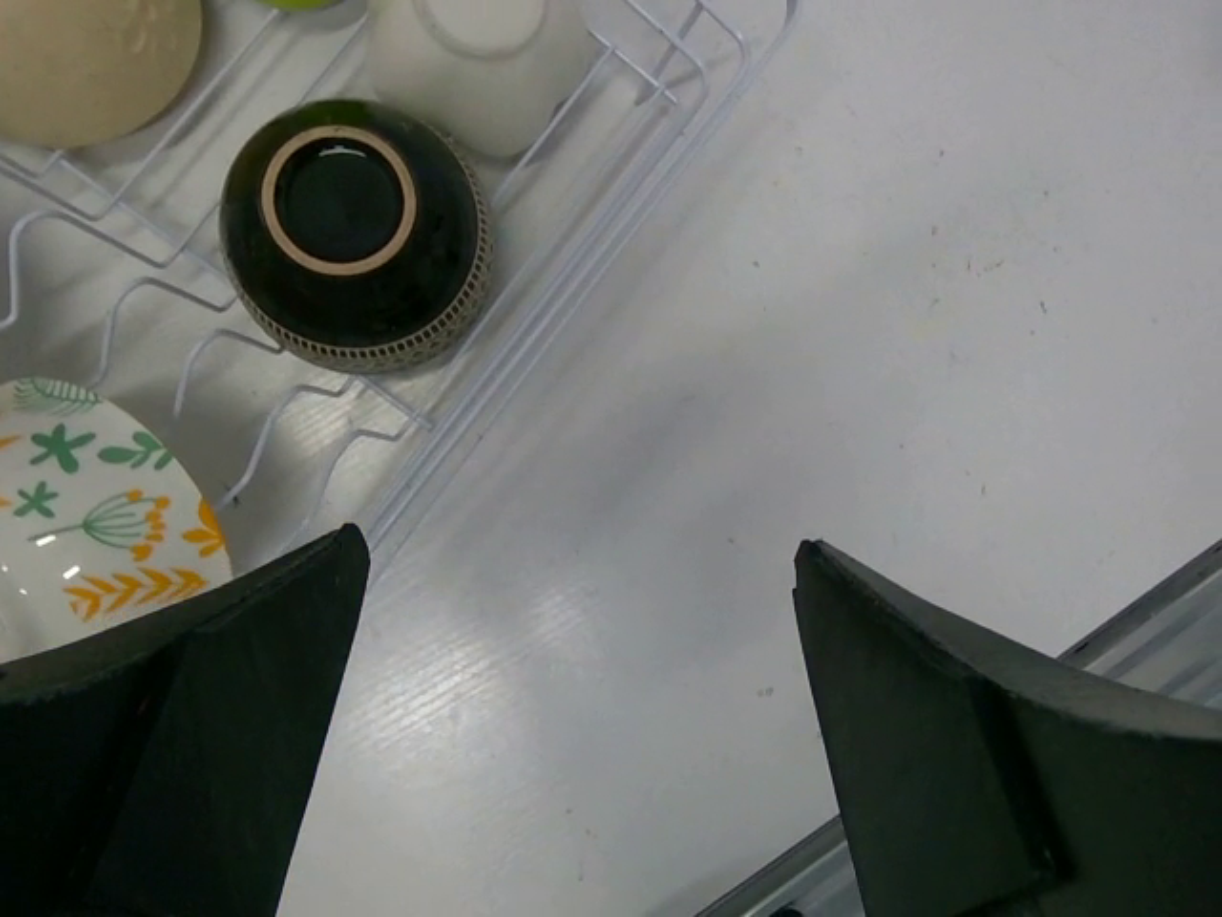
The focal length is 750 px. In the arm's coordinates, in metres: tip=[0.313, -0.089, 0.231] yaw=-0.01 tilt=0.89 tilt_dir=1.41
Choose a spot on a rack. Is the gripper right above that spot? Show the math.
Rack: at (121, 310)
Spot straight below the gripper: (517, 496)
Gap right in the image ~ -0.179 m
Gap up in the image ~ 0.083 m
Image right, in the arm's axes = (cos(yaw), sin(yaw)) = (cos(-0.01), sin(-0.01)) = (1.000, -0.010)
Image up, in the arm's axes = (-sin(yaw), cos(yaw)) = (0.010, 1.000)
Move = gap right * image right + gap up * image up = -0.179 * (1.000, -0.010) + 0.083 * (0.010, 1.000) = (-0.178, 0.085) m
New position = tip + move = (0.313, -0.089) + (-0.178, 0.085) = (0.135, -0.004) m
Distance to move = sqrt((-0.178)**2 + 0.085**2) = 0.197 m
Lined up (within 0.02 m)? 0.197 >= 0.02, so no
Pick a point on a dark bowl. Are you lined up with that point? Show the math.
Dark bowl: at (354, 211)
Spot straight below the gripper: (517, 496)
Gap right in the image ~ -0.065 m
Gap up in the image ~ 0.107 m
Image right, in the arm's axes = (cos(yaw), sin(yaw)) = (cos(-0.01), sin(-0.01)) = (1.000, -0.010)
Image up, in the arm's axes = (-sin(yaw), cos(yaw)) = (0.010, 1.000)
Move = gap right * image right + gap up * image up = -0.065 * (1.000, -0.010) + 0.107 * (0.010, 1.000) = (-0.064, 0.108) m
New position = tip + move = (0.313, -0.089) + (-0.064, 0.108) = (0.249, 0.019) m
Distance to move = sqrt((-0.064)**2 + 0.108**2) = 0.126 m
Lined up (within 0.02 m)? 0.126 >= 0.02, so no
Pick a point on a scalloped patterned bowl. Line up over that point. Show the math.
Scalloped patterned bowl: at (111, 535)
Spot straight below the gripper: (517, 496)
Gap right in the image ~ -0.139 m
Gap up in the image ~ -0.008 m
Image right, in the arm's axes = (cos(yaw), sin(yaw)) = (cos(-0.01), sin(-0.01)) = (1.000, -0.010)
Image up, in the arm's axes = (-sin(yaw), cos(yaw)) = (0.010, 1.000)
Move = gap right * image right + gap up * image up = -0.139 * (1.000, -0.010) + (-0.008) * (0.010, 1.000) = (-0.139, -0.007) m
New position = tip + move = (0.313, -0.089) + (-0.139, -0.007) = (0.174, -0.096) m
Distance to move = sqrt((-0.139)**2 + (-0.007)**2) = 0.139 m
Lined up already (within 0.02 m)? 0.139 >= 0.02, so no
